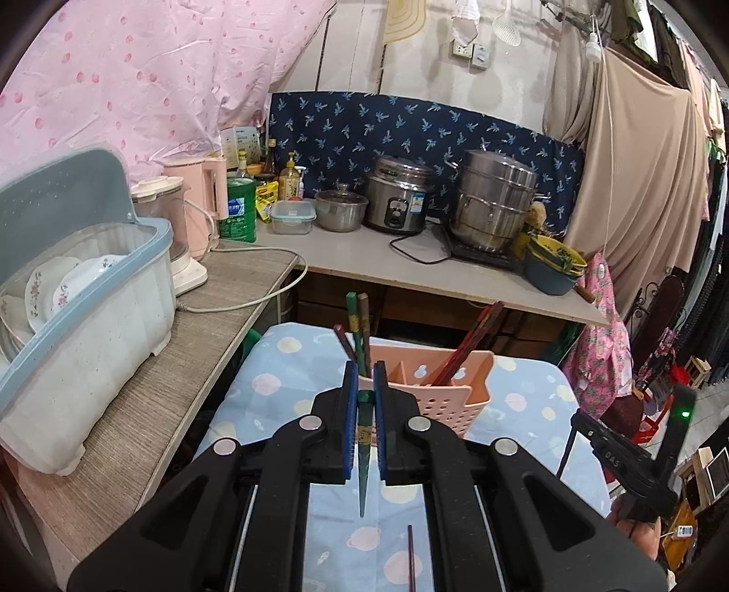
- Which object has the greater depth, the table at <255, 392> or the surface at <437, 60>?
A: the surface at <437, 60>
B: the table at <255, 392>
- A: the surface at <437, 60>
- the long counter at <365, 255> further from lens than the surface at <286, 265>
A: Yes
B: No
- A: Yes
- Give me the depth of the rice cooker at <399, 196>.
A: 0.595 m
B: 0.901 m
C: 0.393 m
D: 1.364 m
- B: 0.901 m
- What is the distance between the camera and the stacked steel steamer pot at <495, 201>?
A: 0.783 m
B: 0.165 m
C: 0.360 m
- A: 0.783 m
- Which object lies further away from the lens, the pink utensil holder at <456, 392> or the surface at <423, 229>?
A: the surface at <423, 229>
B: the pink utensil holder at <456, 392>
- A: the surface at <423, 229>
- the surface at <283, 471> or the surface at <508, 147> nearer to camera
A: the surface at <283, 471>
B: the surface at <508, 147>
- A: the surface at <283, 471>
